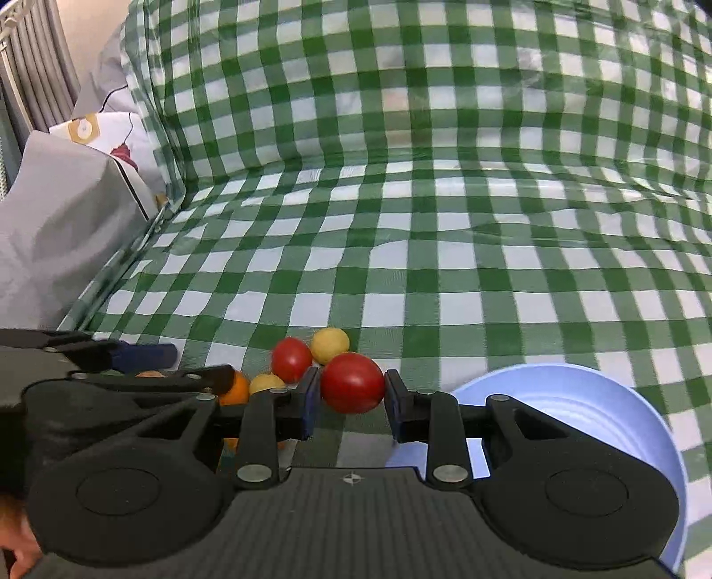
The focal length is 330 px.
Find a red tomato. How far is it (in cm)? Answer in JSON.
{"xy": [352, 381], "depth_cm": 13.6}
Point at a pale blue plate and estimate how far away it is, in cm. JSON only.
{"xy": [579, 397], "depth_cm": 17.3}
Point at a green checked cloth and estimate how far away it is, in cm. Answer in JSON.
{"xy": [473, 188], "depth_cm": 35.6}
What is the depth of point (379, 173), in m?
0.412
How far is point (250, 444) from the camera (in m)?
0.067
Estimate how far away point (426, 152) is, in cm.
42.1
